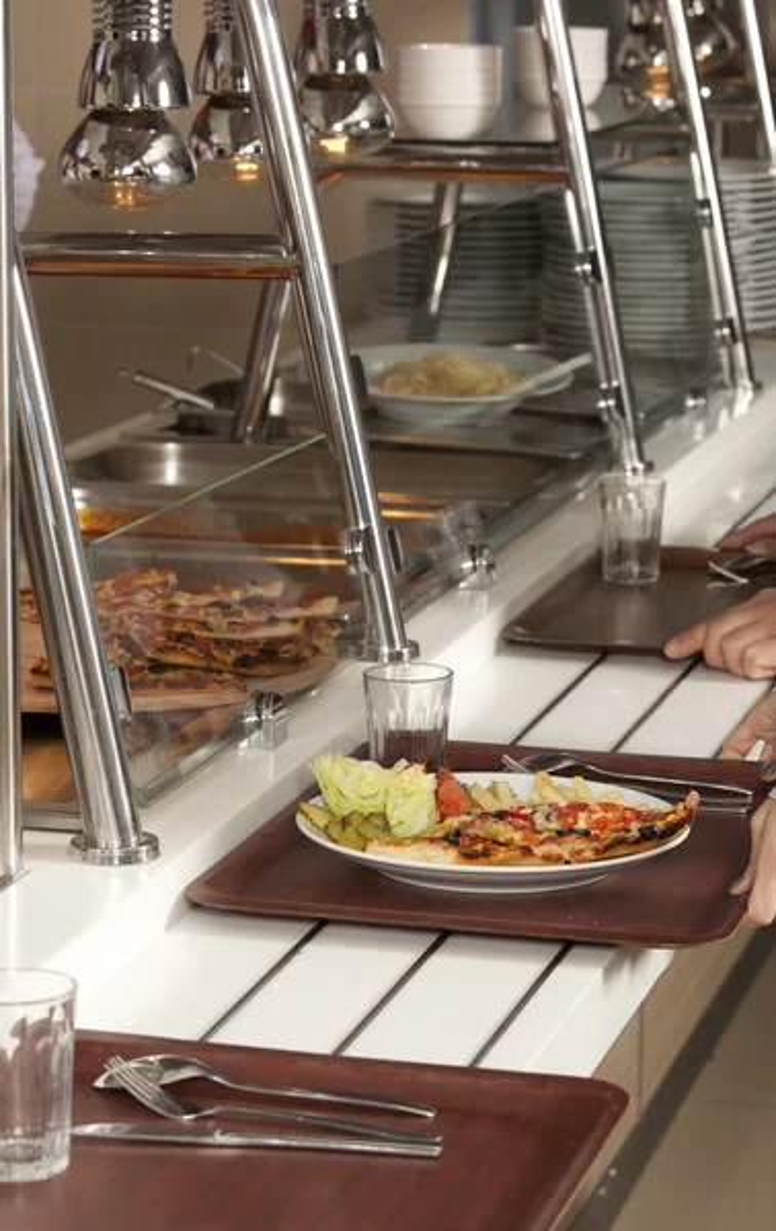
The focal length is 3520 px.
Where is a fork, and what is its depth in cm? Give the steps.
Location: (276, 1092)
Endpoints: (99, 1076), (436, 1113)
Span in pixels = √((436 − 99)² + (1113 − 1076)²) = 339 px
Actual span ≈ 19.8 cm
Distance = focal length × actual span ÷ span in pixels = 3520 × 19.8 ÷ 339 = 205.6 cm
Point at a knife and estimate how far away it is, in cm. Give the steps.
Location: (253, 1137)
Endpoints: (72, 1129), (438, 1149)
Span in pixels = √((438 − 72)² + (1149 − 1129)²) = 367 px
Actual span ≈ 20.8 cm
Distance = focal length × actual span ÷ span in pixels = 3520 × 20.8 ÷ 367 = 199.5 cm
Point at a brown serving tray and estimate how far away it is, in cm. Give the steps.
Location: (557, 916)
Endpoints: (187, 891), (746, 862)
Span in pixels = √((746 − 187)² + (891 − 862)²) = 560 px
Actual span ≈ 37.6 cm
Distance = focal length × actual span ÷ span in pixels = 3520 × 37.6 ÷ 560 = 236.3 cm
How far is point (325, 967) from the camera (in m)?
2.301
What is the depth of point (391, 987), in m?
2.264
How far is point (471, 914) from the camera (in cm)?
232.8
